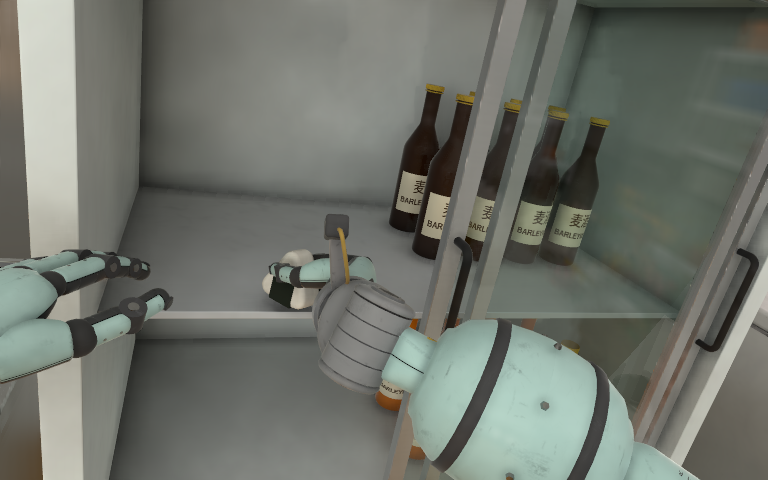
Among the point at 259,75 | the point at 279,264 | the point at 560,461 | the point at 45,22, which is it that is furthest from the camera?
the point at 259,75

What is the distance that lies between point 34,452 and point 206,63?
69.9 centimetres

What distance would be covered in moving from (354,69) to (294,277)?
1.824ft

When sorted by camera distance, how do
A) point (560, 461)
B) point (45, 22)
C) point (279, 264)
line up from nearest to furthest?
1. point (560, 461)
2. point (45, 22)
3. point (279, 264)

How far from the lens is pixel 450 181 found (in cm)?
79.3

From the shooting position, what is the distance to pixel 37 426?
33.83 inches

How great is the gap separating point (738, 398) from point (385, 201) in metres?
1.37

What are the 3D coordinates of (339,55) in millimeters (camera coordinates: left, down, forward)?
(80, -331, 933)

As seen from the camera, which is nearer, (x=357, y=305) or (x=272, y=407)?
(x=357, y=305)

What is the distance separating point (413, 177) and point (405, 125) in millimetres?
164

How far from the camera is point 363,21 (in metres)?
0.92

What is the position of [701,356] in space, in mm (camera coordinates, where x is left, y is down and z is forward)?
(-488, 179, 799)

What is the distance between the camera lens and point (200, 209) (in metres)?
0.86

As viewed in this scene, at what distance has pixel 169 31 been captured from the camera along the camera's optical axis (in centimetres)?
83.6

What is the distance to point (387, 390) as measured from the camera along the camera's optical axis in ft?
3.11

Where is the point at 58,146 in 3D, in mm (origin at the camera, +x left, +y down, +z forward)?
(248, -71, 396)

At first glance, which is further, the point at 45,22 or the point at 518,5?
the point at 518,5

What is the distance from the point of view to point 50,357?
0.28 m

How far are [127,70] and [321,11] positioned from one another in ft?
1.19

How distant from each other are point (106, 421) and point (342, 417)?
15.41 inches

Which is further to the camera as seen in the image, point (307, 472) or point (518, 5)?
point (307, 472)

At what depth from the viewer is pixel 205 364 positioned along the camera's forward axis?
98.9 centimetres

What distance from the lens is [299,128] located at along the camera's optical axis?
96.1 centimetres
